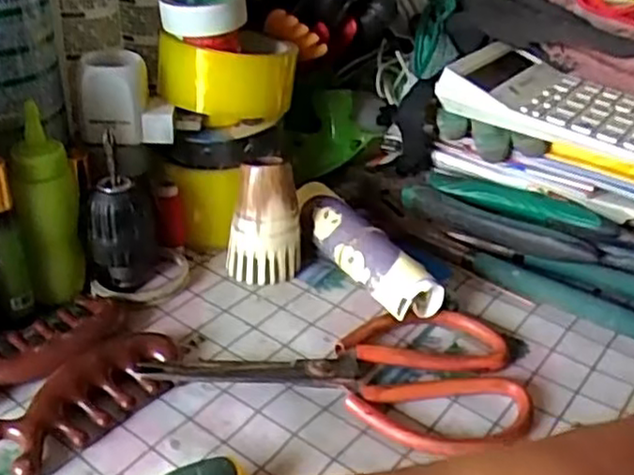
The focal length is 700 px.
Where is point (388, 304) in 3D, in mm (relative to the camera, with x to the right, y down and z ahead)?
(42, 40, 416)

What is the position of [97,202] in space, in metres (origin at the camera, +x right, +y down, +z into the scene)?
(-0.128, -0.020, 0.410)

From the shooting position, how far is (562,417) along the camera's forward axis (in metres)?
0.375

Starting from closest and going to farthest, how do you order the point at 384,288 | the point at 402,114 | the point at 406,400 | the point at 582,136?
the point at 406,400 → the point at 384,288 → the point at 582,136 → the point at 402,114

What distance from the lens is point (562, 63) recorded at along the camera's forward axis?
0.584 meters

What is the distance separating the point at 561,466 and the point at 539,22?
18.17 inches

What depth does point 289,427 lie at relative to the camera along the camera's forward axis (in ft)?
1.174

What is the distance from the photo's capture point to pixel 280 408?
1.201 ft

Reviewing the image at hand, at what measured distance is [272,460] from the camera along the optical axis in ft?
1.115

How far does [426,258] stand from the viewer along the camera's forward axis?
49.3 centimetres

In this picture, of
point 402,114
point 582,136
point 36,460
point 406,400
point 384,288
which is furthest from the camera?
point 402,114

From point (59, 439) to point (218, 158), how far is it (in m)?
0.205

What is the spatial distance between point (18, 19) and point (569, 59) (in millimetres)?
420

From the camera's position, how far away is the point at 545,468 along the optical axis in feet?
0.591

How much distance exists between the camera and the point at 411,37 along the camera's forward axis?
2.016ft

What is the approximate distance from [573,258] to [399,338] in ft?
0.399

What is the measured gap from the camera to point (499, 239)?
465mm

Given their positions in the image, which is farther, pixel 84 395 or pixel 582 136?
pixel 582 136

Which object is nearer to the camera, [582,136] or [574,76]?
[582,136]

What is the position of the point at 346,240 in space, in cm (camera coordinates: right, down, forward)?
(1.9, 0.2, 44.5)

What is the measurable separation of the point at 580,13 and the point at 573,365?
0.987ft

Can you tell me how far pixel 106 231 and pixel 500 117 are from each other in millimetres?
290
